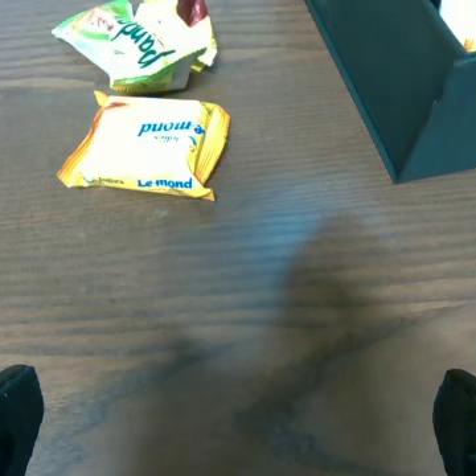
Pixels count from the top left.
Prompt: What lateral direction in this image must the green packet seen at column 142, row 46 travel to become aligned with the gripper?
Options: left | right
Response: right

Prompt: If we moved the yellow packet seen at column 150, row 147 instead of the camera, which way sideways would it need to go to be horizontally centred in the photo?
Options: right | left
Response: right

Prompt: To place the yellow packet seen at column 150, row 147 at the green packet seen at column 142, row 46, would a person move it down or up in the picture?
Options: up | down
Response: up

